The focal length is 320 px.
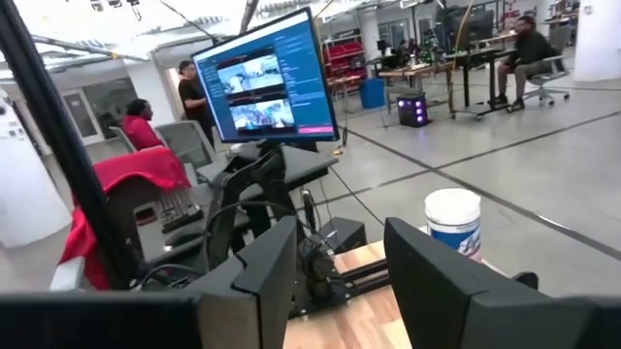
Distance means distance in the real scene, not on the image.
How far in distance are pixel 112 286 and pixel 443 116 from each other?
5238 millimetres

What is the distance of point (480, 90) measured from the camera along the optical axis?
5.531 metres

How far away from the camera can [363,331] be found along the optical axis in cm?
65.8

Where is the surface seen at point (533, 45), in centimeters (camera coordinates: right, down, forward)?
(311.5, -182.7, 434.8)

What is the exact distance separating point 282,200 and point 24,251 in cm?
433.0

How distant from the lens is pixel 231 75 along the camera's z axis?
1.281 m

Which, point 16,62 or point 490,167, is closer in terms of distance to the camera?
point 16,62

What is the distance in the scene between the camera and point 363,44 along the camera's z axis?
5927 millimetres

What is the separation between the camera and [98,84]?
510.0 centimetres

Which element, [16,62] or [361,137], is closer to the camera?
[16,62]

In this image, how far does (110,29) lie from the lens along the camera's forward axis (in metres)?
4.784

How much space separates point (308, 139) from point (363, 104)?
5.676m

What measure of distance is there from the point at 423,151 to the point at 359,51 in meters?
2.877

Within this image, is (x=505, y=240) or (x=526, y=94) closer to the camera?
(x=505, y=240)

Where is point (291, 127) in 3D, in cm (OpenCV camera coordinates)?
(-7.1, -18.2, 118.9)

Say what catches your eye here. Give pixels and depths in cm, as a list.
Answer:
- lit blue monitor [267, 82]: 116.8 cm

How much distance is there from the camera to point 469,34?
445.9 centimetres

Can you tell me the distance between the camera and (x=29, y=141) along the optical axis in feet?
12.532
